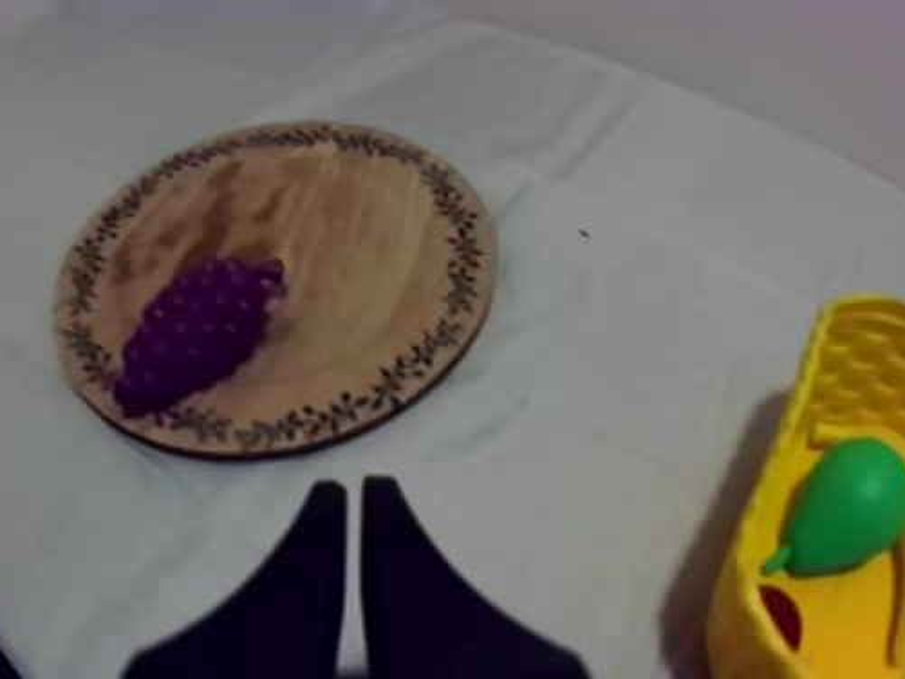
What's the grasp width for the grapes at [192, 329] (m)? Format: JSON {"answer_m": 0.063}
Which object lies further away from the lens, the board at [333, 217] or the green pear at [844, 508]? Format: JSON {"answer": "board"}
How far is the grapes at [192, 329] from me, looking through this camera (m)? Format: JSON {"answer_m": 0.383}
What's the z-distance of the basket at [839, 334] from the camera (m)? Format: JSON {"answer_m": 0.311}
